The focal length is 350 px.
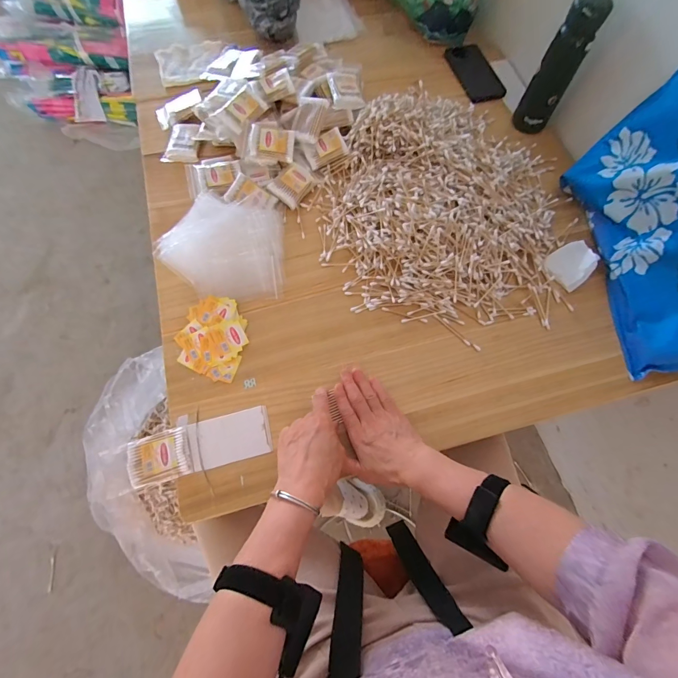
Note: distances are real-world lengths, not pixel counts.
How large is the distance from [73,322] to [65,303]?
0.328ft

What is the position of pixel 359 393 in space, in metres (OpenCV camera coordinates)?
(0.028, 0.073, 0.471)

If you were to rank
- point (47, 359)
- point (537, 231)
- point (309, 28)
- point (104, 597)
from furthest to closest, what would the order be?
point (47, 359) > point (104, 597) > point (309, 28) > point (537, 231)

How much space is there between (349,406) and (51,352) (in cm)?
112.3

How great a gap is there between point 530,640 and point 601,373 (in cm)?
36.8

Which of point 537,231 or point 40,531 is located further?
point 40,531

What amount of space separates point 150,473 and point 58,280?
1096 mm

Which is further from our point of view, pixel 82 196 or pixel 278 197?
pixel 82 196

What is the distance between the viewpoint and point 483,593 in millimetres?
387

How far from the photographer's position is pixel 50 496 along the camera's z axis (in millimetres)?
951

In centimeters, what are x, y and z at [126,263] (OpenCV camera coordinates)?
(-73.8, -26.1, 120.7)

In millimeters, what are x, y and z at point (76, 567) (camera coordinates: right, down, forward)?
(-676, 588, 894)

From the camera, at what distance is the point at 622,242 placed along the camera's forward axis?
1.678ft

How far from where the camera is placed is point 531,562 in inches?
11.91

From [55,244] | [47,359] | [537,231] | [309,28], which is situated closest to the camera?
[537,231]

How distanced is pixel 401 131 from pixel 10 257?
1379 mm

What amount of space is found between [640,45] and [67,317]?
152.2cm

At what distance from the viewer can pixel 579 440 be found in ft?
2.492

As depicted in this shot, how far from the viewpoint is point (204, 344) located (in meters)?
0.498

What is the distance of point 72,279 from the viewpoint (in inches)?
46.69

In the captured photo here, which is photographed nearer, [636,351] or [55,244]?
[636,351]

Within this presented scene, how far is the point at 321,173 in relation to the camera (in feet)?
1.962

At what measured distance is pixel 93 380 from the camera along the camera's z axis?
1.049 m
